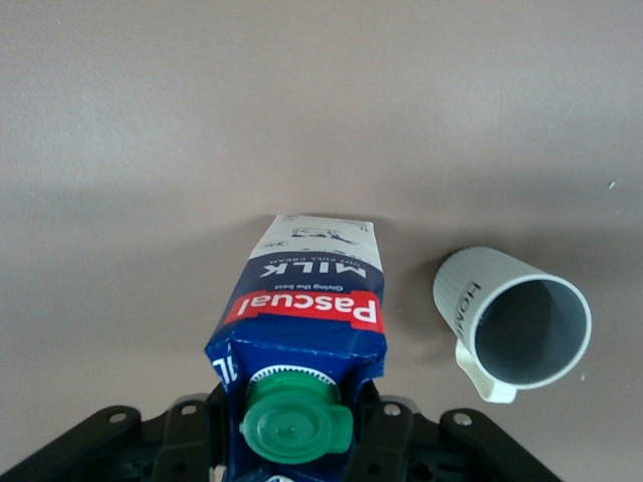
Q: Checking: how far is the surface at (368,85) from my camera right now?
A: 12.1 in.
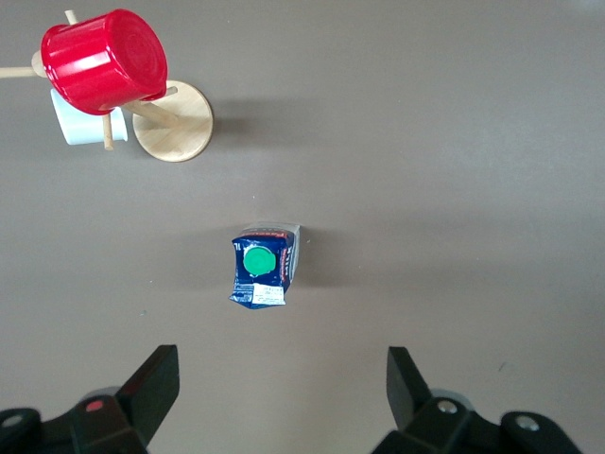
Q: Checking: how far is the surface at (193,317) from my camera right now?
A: 24.7 in.
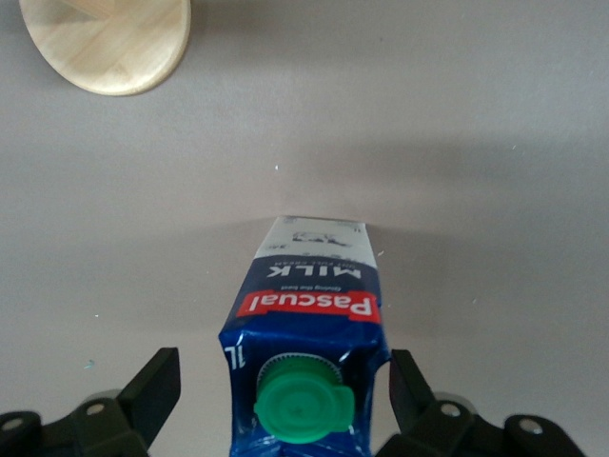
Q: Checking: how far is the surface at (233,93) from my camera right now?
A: 11.4 in.
